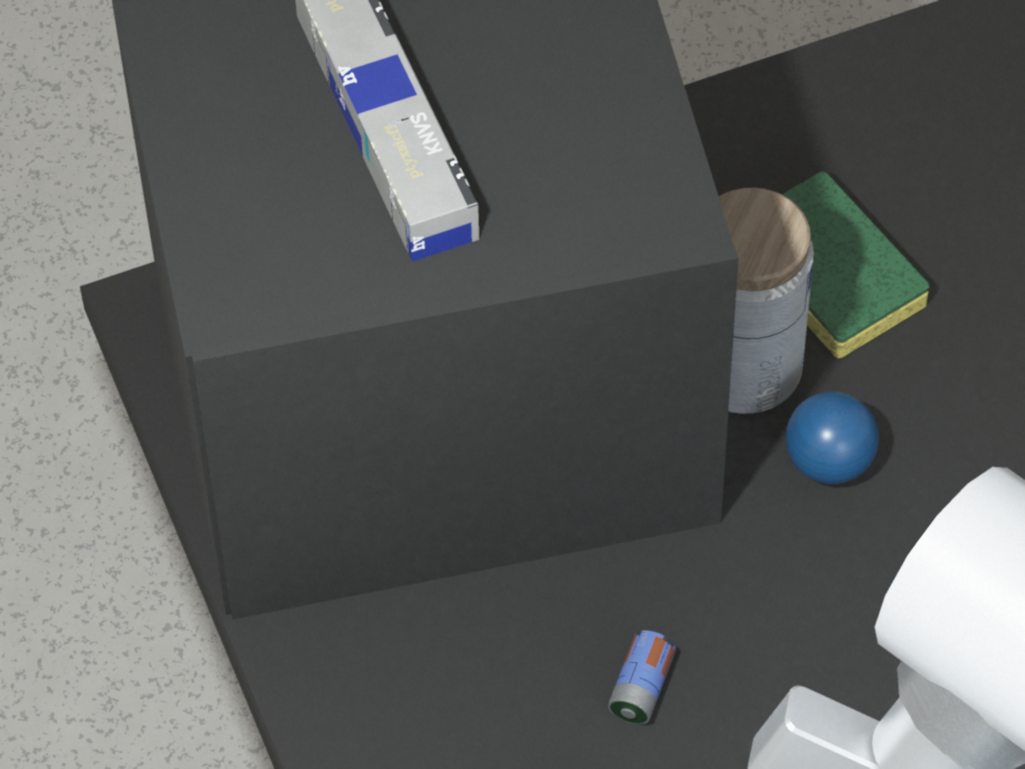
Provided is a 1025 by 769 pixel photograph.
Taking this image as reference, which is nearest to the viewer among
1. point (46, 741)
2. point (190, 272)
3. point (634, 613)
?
point (190, 272)

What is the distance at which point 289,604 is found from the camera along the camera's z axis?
7.363 feet

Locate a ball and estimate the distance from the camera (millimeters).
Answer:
(832,437), 2247 millimeters

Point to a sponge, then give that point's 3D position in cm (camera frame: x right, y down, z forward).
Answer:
(852, 270), at (21.5, -7.2, 234.9)

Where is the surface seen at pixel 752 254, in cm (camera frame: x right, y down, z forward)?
(14.3, -7.7, 220.4)

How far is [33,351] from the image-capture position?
3.075 metres

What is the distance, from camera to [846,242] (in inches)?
92.94

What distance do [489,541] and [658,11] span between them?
339 millimetres

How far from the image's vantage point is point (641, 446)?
2.181 meters

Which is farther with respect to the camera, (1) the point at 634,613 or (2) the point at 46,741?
(2) the point at 46,741

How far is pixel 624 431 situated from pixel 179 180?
302 mm

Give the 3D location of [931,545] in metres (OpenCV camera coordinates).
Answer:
(0.205, 0.079, 1.818)

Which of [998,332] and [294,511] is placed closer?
[294,511]

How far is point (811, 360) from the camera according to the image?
234.1 cm

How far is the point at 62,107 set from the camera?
3.213 metres

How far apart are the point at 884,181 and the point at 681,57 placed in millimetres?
838

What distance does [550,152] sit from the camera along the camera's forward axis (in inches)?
81.90

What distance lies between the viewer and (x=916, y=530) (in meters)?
2.272

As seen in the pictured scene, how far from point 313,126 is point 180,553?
93.2 cm
